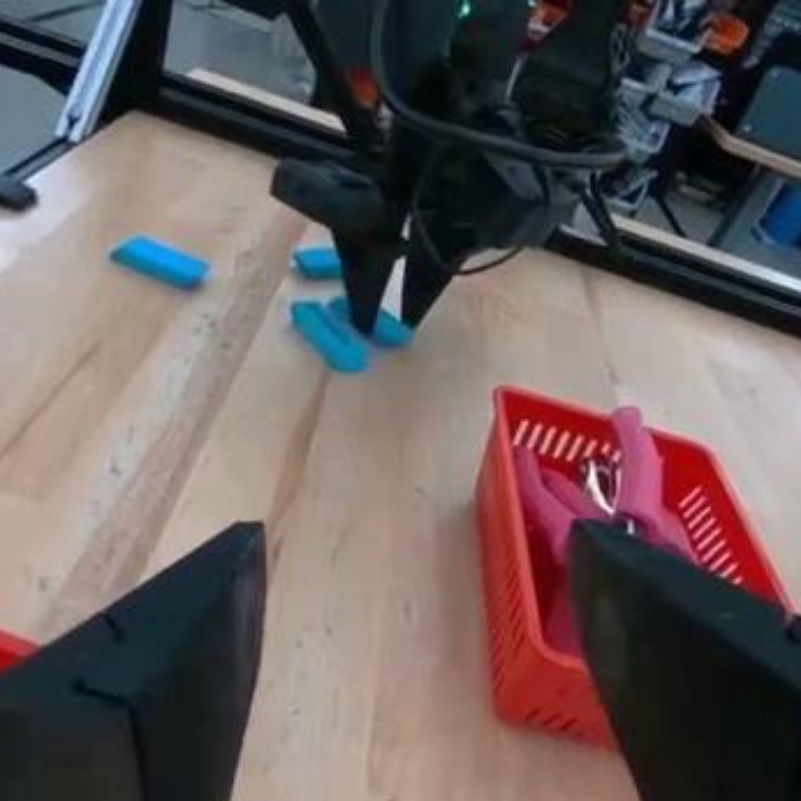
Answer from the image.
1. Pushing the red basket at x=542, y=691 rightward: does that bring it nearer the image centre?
no
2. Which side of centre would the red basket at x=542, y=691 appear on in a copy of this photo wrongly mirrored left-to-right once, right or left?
left
